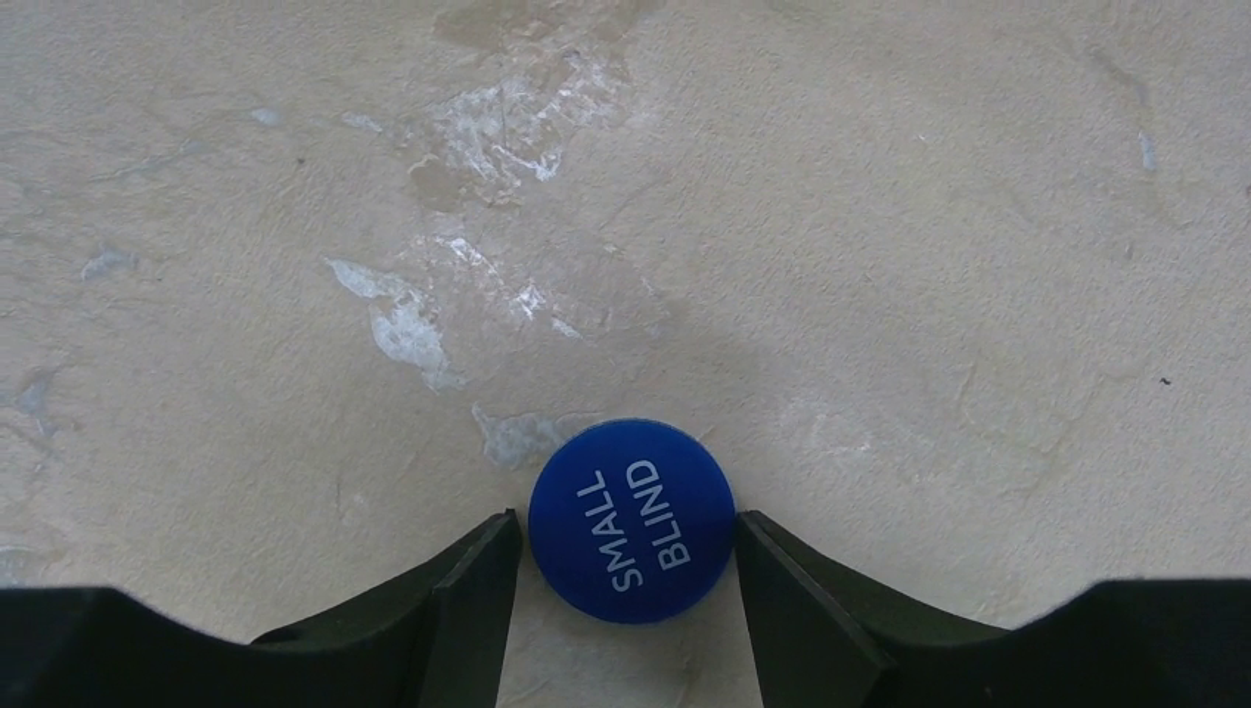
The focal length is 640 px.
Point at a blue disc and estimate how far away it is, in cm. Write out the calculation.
Pixel: (632, 500)
Edges: (631, 419), (631, 623)
Apparent span = 623 - 419 = 204 px
Actual span ≈ 4.7 cm
Depth = focal length × actual span / apparent span = 640 × 4.7 / 204 = 14.7 cm
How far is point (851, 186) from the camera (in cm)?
14.9
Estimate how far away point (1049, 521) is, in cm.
15.4
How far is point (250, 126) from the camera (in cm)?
14.9
